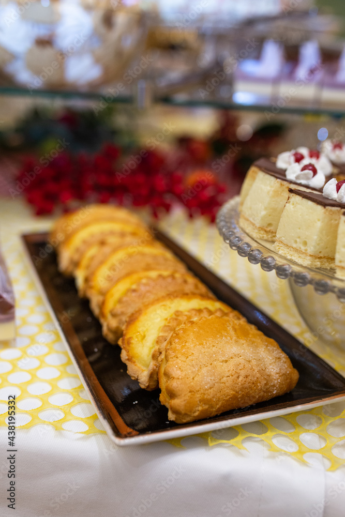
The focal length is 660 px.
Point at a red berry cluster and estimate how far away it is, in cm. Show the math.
Position in the image: (118, 182)
Opposite edges: (18, 176), (225, 188)
Span in pixels = √((225 - 18)² + (188 - 176)²) = 207 px
True span ≈ 30.6 cm
Depth = focal length · true span / span in pixels = 660 · 30.6 / 207 = 97.6 cm
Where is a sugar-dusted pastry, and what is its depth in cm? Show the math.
Position in the image: (221, 368)
Opposite edges: (159, 377), (288, 359)
Span in pixels = √((288 - 159)² + (377 - 359)²) = 130 px
True span ≈ 10.7 cm
Depth = focal length · true span / span in pixels = 660 · 10.7 / 130 = 54.3 cm
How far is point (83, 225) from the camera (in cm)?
82.6
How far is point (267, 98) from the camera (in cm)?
92.2
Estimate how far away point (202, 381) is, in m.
0.52
